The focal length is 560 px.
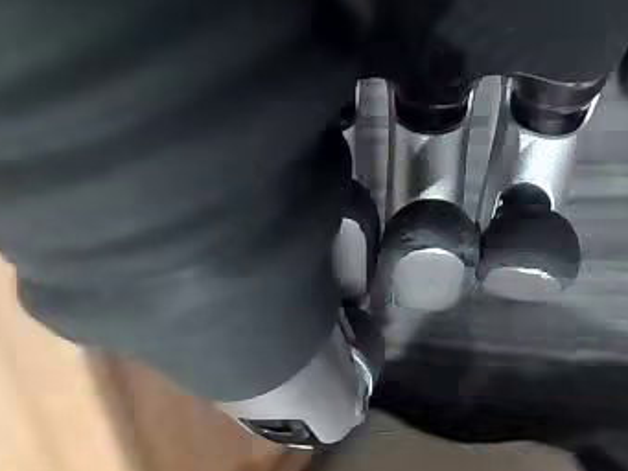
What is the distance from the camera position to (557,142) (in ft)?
0.39

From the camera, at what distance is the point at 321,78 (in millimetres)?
58

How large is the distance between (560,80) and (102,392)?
10.64 inches

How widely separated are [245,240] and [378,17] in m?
0.03

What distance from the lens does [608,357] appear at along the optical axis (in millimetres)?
589

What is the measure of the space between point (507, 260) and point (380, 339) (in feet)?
0.10

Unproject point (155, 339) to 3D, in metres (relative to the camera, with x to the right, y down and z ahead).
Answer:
(-0.018, 0.012, 0.065)

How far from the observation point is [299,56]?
0.06 m

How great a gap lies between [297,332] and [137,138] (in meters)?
0.03

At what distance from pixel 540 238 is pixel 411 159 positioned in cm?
3.1

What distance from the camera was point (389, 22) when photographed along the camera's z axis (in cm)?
7.5

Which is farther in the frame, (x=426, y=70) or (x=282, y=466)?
(x=282, y=466)

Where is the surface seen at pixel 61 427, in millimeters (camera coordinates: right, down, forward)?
(-144, 110, 313)

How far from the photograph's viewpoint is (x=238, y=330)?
6.6cm

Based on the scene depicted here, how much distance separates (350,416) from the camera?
0.305 feet

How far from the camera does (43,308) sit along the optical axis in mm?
64

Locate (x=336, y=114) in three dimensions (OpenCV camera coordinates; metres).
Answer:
(0.003, -0.013, 0.066)

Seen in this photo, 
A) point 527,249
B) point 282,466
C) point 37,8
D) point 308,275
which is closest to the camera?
point 37,8

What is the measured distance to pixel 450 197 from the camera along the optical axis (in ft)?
0.40

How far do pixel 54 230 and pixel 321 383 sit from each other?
0.04 m

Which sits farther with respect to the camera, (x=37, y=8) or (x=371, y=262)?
(x=371, y=262)

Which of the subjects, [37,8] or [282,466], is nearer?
[37,8]

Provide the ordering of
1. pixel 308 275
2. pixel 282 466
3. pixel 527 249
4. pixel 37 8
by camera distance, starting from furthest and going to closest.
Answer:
pixel 282 466 → pixel 527 249 → pixel 308 275 → pixel 37 8
